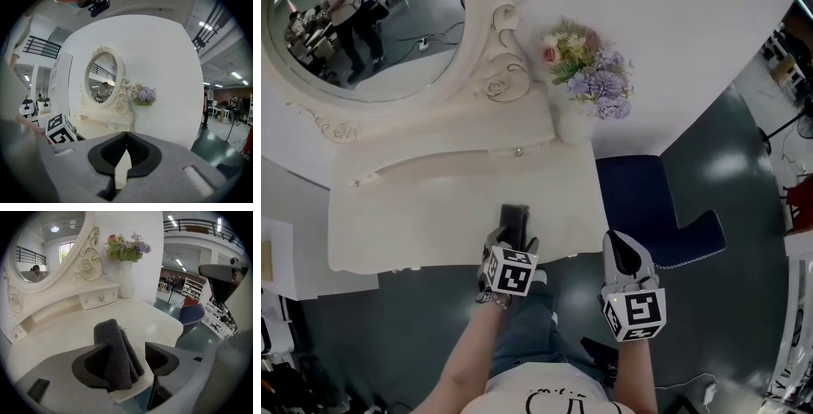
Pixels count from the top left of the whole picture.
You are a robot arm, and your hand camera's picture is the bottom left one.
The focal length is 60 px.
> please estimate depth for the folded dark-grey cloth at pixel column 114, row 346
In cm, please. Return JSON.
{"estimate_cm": 8.4}
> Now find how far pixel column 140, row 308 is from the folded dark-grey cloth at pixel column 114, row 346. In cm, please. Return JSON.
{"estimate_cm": 21.3}
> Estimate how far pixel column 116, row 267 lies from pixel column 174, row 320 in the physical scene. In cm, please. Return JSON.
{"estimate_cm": 43.0}
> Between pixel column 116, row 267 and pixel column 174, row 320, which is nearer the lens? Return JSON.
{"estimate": "pixel column 174, row 320"}
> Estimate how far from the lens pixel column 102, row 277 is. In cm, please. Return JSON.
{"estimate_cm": 30.2}
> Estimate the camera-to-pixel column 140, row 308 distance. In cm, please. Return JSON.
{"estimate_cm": 26.6}
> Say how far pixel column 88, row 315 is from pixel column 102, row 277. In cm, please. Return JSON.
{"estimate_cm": 23.5}
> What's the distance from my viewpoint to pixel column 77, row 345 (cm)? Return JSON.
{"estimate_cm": 11.7}
